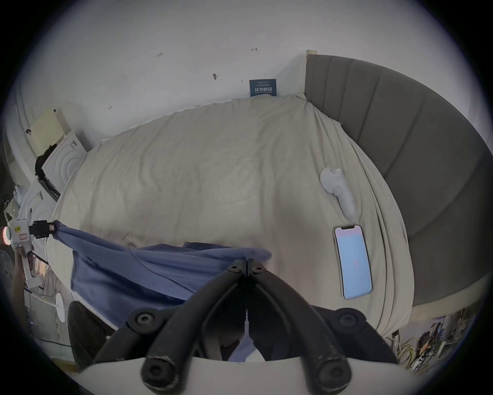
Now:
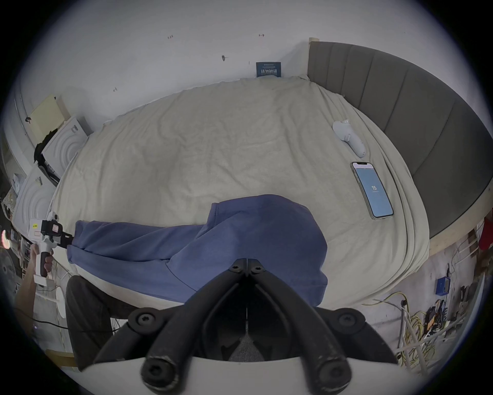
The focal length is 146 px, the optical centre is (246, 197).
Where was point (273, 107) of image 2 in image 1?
[255, 146]
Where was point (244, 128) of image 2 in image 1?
[217, 180]
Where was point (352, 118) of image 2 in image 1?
[348, 159]
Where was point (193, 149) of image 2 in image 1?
[165, 205]
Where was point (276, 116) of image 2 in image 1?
[256, 161]
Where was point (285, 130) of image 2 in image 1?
[262, 184]
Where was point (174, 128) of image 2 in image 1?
[153, 171]
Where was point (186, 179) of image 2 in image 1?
[157, 242]
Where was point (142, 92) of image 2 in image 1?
[136, 112]
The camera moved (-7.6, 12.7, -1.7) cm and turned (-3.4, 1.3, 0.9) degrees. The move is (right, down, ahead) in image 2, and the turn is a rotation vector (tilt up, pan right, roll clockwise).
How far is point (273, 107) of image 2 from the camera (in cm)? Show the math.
Match in image 1: (255, 146)
Lens distortion: too large to triangulate
Estimated depth ≈ 43.1 cm
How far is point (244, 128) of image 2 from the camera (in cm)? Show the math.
Match in image 1: (217, 180)
Lens distortion: too large to triangulate
Estimated depth ≈ 37.5 cm
